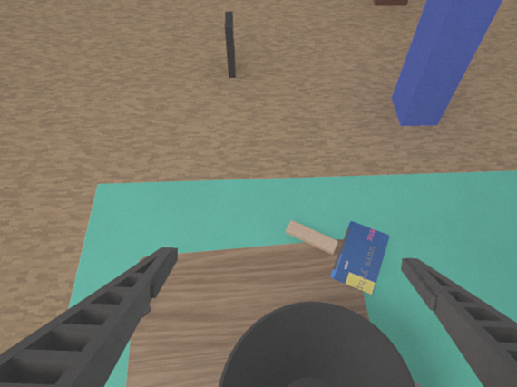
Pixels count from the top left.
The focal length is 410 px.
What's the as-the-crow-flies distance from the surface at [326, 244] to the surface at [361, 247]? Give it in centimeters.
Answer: 4.6
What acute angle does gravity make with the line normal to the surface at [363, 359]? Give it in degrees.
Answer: 53
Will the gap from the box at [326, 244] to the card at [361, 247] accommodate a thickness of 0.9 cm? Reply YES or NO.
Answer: NO
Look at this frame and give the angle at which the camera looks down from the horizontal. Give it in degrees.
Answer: 57
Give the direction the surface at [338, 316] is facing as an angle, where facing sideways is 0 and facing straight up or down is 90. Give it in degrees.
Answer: 33
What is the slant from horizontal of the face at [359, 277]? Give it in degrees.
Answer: 0
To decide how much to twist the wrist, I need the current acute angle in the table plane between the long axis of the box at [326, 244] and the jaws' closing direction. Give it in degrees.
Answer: 25
